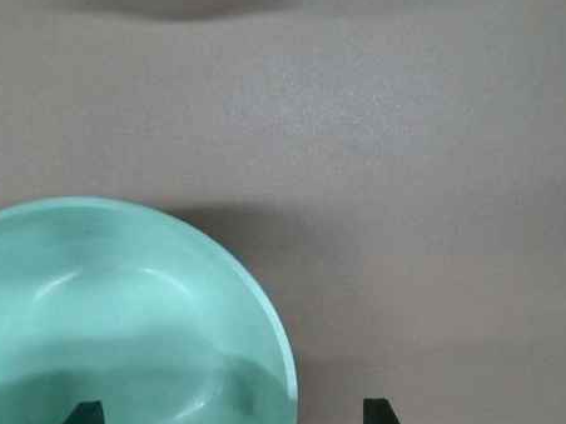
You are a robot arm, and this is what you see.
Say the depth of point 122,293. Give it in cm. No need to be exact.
19cm
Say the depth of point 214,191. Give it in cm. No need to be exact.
20cm
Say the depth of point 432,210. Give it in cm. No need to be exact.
20cm
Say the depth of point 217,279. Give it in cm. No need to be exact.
18cm
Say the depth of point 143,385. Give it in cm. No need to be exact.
19cm
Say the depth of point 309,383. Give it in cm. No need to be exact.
21cm
